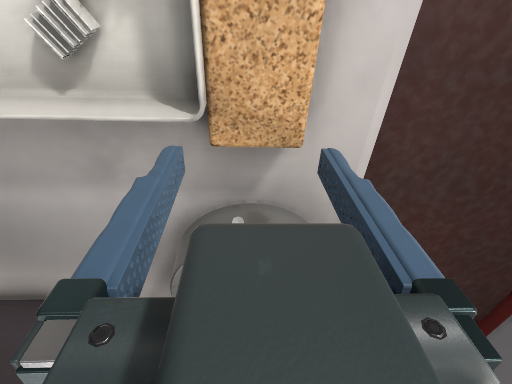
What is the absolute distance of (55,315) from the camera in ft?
0.218

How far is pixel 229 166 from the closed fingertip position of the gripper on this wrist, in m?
0.062

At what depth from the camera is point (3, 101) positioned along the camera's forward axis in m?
0.173

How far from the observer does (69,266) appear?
0.297 metres

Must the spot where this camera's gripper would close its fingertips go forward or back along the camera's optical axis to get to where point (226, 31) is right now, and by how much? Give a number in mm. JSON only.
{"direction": "back", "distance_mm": 26}

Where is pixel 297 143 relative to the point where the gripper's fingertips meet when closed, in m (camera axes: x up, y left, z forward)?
(0.012, -0.029, 0.015)

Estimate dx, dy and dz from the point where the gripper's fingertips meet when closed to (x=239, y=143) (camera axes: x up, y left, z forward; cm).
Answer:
(1.2, 0.9, 1.4)

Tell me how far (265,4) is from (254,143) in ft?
0.248

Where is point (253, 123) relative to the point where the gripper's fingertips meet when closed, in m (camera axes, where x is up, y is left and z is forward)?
(0.023, -0.001, 0.005)

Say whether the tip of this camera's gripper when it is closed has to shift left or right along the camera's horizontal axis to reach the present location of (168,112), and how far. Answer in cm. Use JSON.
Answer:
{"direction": "left", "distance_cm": 5.1}

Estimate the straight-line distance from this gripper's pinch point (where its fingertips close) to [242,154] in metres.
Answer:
0.054

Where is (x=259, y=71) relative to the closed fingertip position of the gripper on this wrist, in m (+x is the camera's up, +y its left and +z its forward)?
(0.047, -0.004, -0.013)

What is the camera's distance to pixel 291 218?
0.818ft

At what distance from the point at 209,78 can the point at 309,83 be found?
5.7 centimetres

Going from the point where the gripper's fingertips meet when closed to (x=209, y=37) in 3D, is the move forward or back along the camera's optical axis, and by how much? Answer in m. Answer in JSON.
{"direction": "back", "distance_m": 0.024}

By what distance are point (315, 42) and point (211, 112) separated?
69 mm

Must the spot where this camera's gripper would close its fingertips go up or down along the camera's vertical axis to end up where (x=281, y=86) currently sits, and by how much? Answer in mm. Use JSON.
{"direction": "up", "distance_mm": 41}

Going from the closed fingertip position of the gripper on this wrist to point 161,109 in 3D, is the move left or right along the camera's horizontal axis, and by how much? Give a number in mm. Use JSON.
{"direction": "left", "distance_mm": 56}

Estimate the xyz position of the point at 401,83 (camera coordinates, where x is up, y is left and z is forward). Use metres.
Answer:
(0.363, -0.487, 0.933)

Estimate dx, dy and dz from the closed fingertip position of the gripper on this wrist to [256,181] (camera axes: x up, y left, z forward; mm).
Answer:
(-10, -3, 69)
